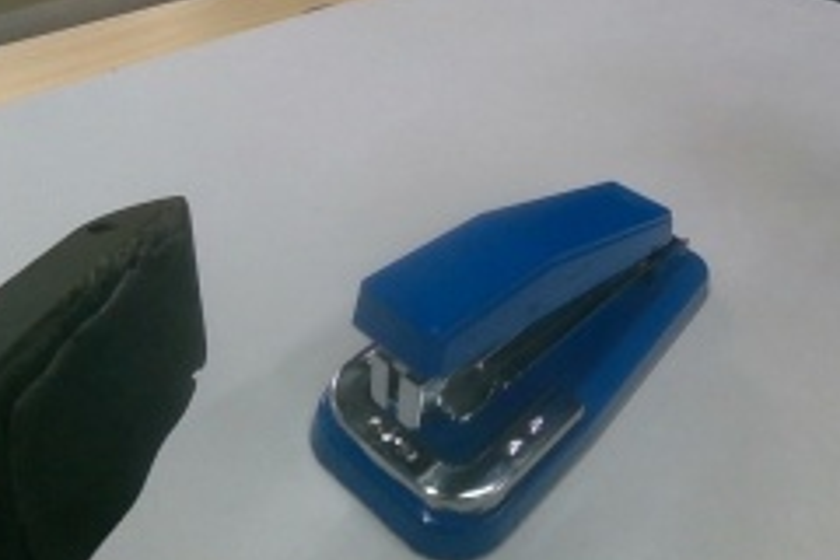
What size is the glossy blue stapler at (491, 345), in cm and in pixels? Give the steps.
Actual size: about 11.3 cm
Opposite edges: (359, 496), (628, 192)
Size in pixels = sqrt((628 - 359)^2 + (496 - 192)^2) = 406 px
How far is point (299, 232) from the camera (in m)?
0.264
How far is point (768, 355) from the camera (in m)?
0.234
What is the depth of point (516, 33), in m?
0.422
